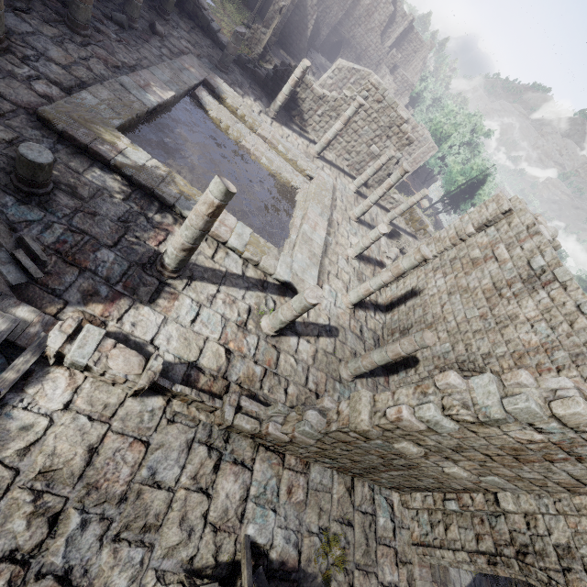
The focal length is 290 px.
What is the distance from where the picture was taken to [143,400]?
20.3 feet

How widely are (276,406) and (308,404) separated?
2.31 metres

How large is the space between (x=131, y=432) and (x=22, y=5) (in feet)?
44.1

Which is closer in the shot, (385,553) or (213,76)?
(385,553)

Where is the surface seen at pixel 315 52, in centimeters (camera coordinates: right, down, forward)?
(282, -3020, 3681)

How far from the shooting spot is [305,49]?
3403 cm

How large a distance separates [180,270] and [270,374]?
388cm

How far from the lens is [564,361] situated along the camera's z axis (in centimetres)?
807

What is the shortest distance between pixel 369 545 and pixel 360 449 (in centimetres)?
336

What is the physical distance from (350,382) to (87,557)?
26.3 ft

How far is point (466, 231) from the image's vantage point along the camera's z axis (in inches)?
507

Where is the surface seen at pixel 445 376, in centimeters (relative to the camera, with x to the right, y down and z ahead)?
(262, 144, 507)

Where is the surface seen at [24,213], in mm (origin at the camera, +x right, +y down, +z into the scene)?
(-5901, -1759, 6434)

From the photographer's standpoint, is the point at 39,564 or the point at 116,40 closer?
the point at 39,564

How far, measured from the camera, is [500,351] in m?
9.56

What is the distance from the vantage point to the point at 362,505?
8281 millimetres

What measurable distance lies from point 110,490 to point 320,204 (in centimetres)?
1354

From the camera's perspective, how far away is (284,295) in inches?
416

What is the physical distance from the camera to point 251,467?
696cm

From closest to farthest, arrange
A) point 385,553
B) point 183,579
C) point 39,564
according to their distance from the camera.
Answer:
point 39,564
point 183,579
point 385,553

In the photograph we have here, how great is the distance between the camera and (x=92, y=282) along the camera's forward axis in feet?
21.6

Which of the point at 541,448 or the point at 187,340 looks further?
the point at 187,340

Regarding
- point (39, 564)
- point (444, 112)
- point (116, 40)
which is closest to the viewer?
point (39, 564)
